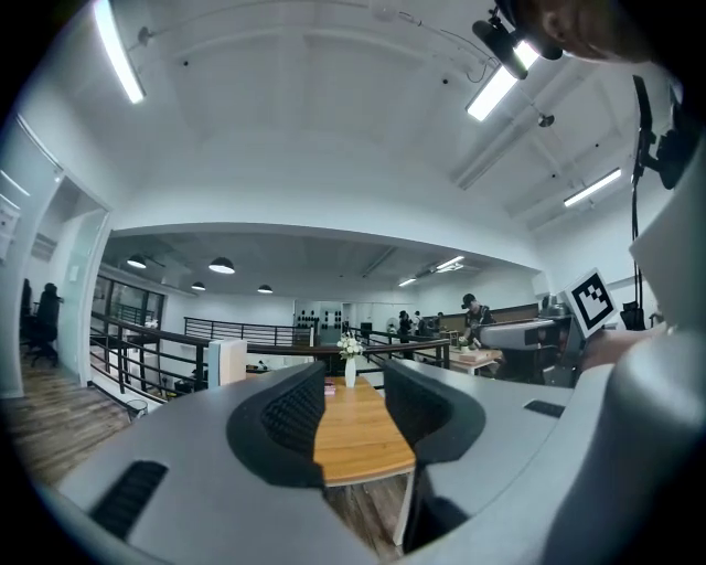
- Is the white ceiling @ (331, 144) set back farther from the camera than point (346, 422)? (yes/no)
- Yes
